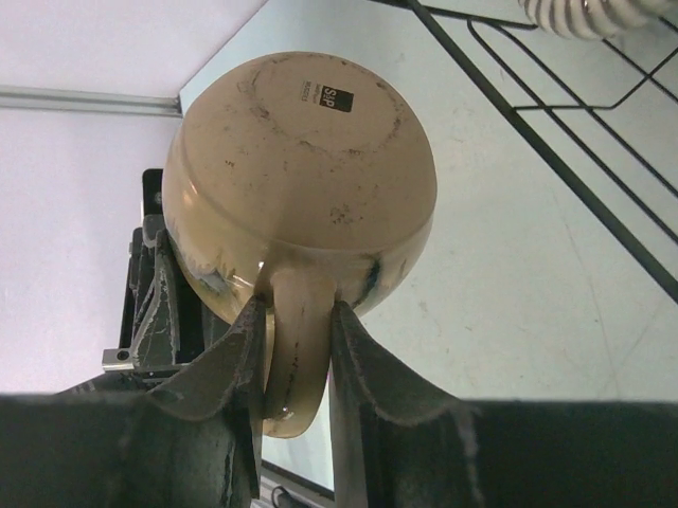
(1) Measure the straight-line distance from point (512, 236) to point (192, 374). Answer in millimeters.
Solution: 375 mm
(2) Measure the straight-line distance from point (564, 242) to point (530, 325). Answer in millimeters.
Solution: 79 mm
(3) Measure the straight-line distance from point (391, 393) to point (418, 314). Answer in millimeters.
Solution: 434 mm
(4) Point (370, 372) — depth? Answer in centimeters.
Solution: 8.7 cm
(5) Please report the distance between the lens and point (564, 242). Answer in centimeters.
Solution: 38.1 cm
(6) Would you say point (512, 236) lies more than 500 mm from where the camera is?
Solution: no
